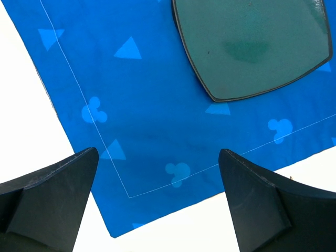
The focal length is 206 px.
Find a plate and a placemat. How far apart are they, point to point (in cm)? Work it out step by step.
Plate: pixel (252, 47), depth ≈ 26.3 cm
Placemat: pixel (147, 105), depth ≈ 27.3 cm
Offset in the image plane ≈ 15.5 cm
Depth offset = 27.3 - 26.3 = 1.0 cm
Total distance = sqrt(offset in the image plane^2 + depth offset^2) = sqrt(15.5^2 + 1.0^2) = 15.5 cm
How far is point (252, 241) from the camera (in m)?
0.094
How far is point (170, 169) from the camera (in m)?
0.283
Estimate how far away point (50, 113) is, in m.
0.271
